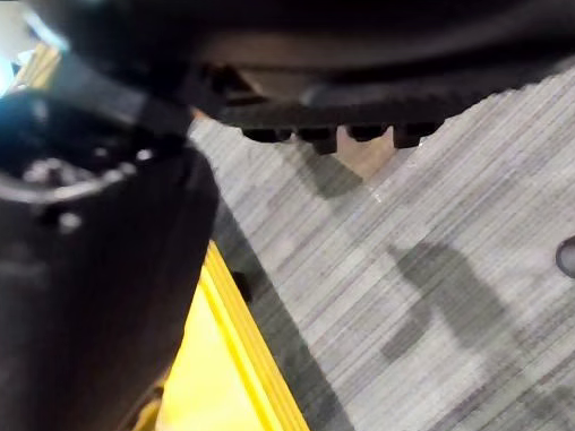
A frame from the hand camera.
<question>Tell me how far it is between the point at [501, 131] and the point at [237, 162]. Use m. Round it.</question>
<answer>0.57 m.</answer>
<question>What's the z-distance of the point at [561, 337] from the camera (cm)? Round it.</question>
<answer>49 cm.</answer>
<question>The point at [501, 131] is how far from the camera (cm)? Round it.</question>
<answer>56 cm.</answer>
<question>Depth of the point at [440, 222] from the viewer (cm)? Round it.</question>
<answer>59 cm.</answer>
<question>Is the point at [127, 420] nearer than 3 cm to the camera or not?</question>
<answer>No.</answer>
